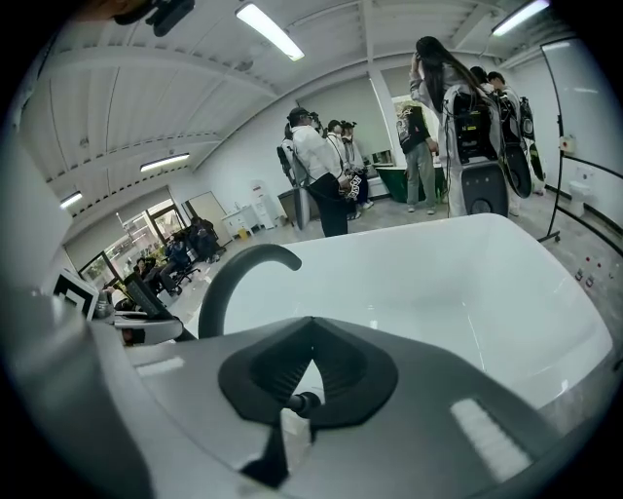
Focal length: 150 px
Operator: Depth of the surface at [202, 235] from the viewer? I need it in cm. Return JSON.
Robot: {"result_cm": 301.7}
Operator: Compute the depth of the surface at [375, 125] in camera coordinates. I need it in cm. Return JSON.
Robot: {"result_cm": 223.1}
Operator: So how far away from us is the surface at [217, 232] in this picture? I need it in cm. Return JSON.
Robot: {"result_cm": 383.0}
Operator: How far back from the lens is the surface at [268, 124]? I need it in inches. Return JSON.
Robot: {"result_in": 100.8}
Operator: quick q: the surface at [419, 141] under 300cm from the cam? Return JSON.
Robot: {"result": true}
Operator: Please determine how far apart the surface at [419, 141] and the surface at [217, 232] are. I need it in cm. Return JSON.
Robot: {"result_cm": 486.9}
